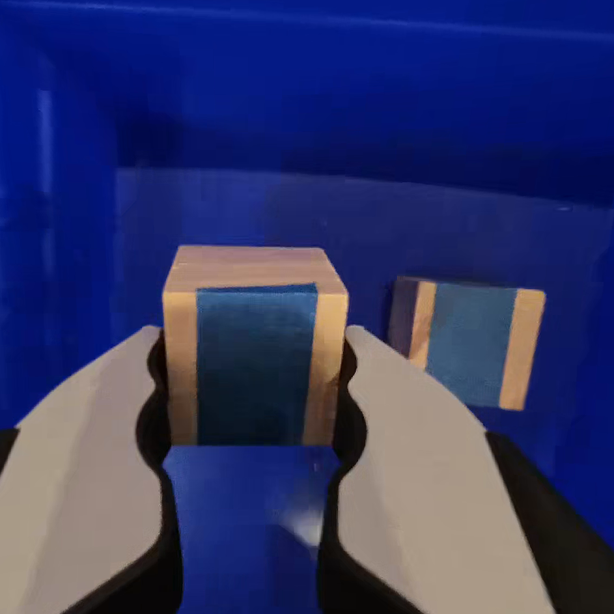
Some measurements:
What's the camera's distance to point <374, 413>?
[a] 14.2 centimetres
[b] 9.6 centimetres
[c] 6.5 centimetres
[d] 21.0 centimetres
[b] 9.6 centimetres
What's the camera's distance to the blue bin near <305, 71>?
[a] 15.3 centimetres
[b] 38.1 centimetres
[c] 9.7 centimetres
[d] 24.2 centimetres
[a] 15.3 centimetres
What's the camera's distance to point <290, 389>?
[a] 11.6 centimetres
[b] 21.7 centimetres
[a] 11.6 centimetres
